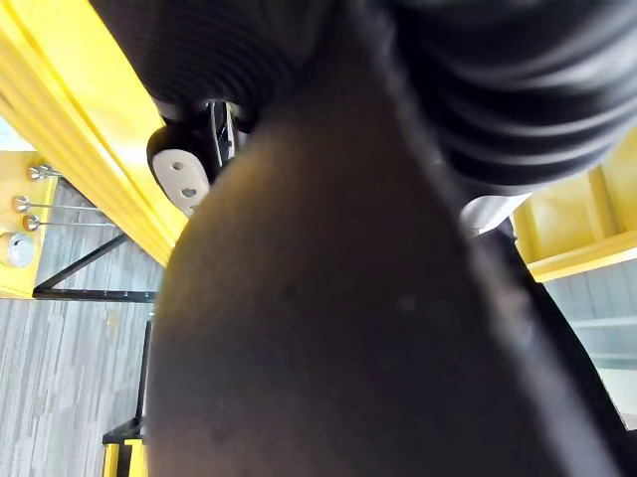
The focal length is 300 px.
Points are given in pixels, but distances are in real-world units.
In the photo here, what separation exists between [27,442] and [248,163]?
1.47 metres

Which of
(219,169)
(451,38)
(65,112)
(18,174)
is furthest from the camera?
(18,174)

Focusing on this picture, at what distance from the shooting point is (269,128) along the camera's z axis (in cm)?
7.0

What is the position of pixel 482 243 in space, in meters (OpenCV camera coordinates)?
(0.029, -0.001, 0.055)

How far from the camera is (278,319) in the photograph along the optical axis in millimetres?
58

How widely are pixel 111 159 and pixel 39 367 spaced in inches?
48.37

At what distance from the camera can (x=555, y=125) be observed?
0.158 ft

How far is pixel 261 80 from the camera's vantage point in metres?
0.07

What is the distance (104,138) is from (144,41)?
207 millimetres

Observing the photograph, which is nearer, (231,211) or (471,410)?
(471,410)

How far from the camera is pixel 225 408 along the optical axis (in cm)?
5.9

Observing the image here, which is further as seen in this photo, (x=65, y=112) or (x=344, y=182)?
(x=65, y=112)

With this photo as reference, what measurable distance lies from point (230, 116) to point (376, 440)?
88 millimetres

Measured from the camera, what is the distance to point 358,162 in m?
0.06

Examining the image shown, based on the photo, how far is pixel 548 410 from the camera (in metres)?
0.04

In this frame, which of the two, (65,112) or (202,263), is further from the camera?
(65,112)

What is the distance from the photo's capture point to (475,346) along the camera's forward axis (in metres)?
0.05

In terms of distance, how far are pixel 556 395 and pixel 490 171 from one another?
0.04 m

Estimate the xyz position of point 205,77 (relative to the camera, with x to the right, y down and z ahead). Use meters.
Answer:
(-0.027, -0.039, 0.069)

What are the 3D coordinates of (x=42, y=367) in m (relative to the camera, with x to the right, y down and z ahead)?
(-0.982, 0.411, 1.040)

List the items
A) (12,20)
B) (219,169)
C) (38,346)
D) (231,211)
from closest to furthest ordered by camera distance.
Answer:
(231,211), (219,169), (12,20), (38,346)

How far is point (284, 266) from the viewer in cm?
6.0

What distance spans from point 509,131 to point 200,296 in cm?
6.9
